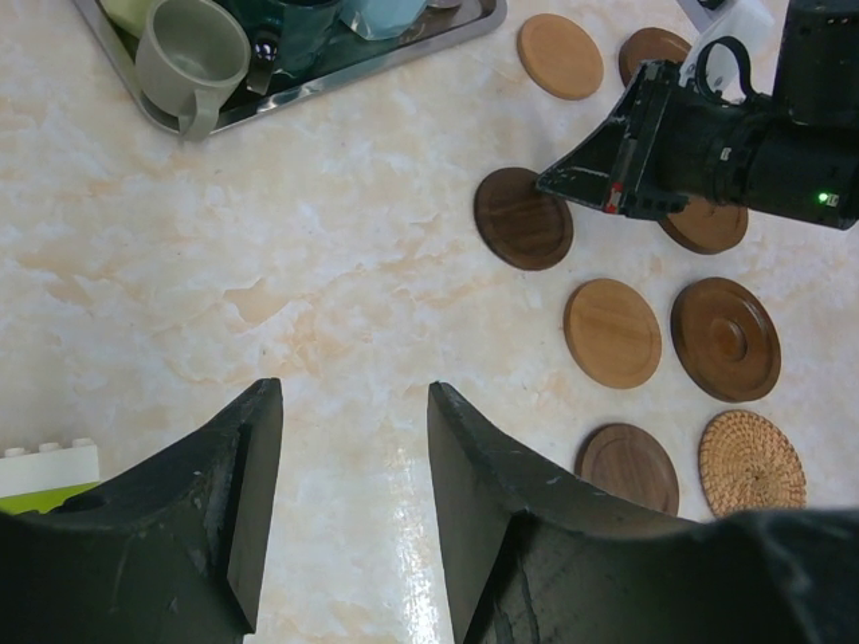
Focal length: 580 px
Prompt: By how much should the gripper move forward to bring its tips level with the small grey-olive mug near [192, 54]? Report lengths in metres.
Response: 0.302 metres

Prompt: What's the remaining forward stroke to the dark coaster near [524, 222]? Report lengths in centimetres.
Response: 28.2 centimetres

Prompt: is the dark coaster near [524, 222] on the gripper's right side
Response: yes

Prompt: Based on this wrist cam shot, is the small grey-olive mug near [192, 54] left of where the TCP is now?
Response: yes

